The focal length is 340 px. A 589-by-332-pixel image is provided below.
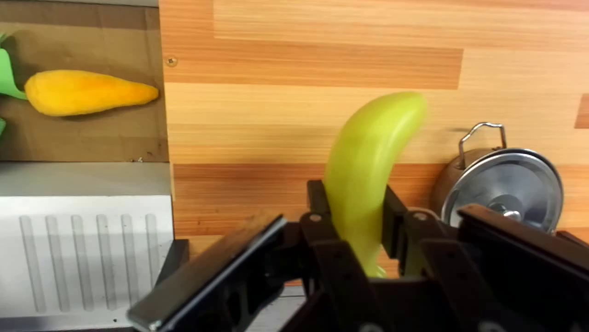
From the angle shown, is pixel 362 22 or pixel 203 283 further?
pixel 362 22

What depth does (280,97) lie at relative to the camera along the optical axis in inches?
9.77

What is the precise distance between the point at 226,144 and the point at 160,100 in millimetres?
126

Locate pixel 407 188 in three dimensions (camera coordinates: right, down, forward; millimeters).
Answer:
(91, 17, 273)

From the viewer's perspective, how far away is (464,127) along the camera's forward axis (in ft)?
0.873

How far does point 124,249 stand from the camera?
0.270m

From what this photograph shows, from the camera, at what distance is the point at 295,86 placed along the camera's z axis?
0.247m

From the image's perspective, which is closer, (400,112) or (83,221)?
(400,112)

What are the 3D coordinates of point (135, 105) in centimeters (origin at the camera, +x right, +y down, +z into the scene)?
(-15.7, -6.1, 33.4)

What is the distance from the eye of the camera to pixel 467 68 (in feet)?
0.840

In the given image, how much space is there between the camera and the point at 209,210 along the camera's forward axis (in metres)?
0.263

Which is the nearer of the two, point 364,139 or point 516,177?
point 364,139

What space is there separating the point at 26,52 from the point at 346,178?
1.065 feet

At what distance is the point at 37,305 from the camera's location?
0.913 ft

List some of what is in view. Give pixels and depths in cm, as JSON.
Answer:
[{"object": "yellow banana toy", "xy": [366, 157], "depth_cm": 14.1}]

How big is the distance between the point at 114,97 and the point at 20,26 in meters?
0.098

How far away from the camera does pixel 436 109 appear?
26.1 cm

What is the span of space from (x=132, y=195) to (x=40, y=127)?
0.509 ft
